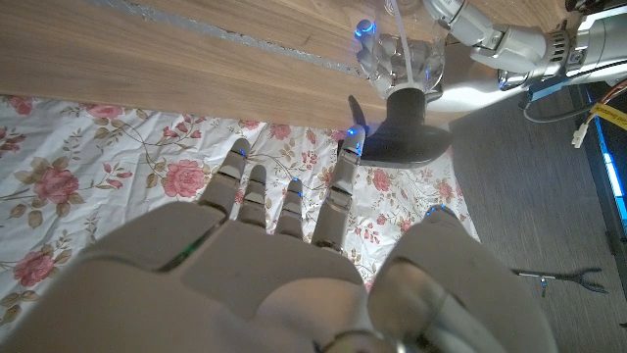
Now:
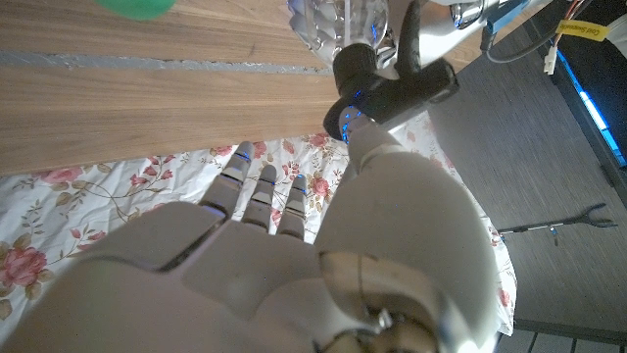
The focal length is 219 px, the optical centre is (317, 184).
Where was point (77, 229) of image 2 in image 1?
[109, 164]
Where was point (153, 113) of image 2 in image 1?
[200, 75]
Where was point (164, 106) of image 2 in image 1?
[212, 71]
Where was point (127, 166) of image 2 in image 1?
[163, 117]
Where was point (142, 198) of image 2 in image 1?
[170, 151]
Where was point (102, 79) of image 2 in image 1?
[168, 35]
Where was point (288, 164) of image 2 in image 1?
[307, 152]
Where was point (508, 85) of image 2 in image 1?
[535, 129]
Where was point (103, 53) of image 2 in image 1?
[177, 13]
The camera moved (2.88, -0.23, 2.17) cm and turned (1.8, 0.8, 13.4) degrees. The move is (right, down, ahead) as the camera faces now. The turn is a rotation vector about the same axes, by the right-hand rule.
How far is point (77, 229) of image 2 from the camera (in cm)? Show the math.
In image 1: (109, 164)
Lens distortion: small
Without the rotation = (109, 164) rotated by (-1.8, -0.8, -13.4) degrees = (105, 220)
Disparity in x = 105 - 77 = 28 px
Pixels from centre = 105 - 317 = -212 px
Depth = (focal length · move right - pixels from centre · move ahead) / disparity = (219 · 2.88 - (-212) · 2.17) / 28 = (630.72 - (-460.04)) / 28 = 1090.76 / 28 = 39.0 cm
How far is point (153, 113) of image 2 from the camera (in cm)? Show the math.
In image 1: (200, 75)
Lens distortion: small, but non-square pixels can throw off triangulation
Depth ≈ 36.4 cm
